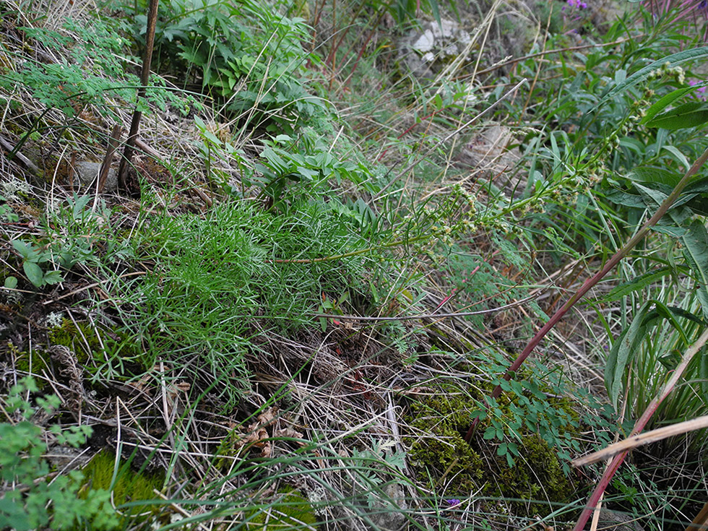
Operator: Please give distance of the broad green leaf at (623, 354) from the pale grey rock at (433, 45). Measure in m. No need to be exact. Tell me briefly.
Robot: ~1.22 m
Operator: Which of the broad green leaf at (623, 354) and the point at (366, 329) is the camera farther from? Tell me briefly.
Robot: The point at (366, 329) is the more distant one.
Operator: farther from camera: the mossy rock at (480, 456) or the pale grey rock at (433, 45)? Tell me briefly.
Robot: The pale grey rock is the more distant one.
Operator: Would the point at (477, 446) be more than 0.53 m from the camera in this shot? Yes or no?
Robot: Yes
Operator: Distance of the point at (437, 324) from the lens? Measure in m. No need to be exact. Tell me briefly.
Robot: 0.81 m from the camera.
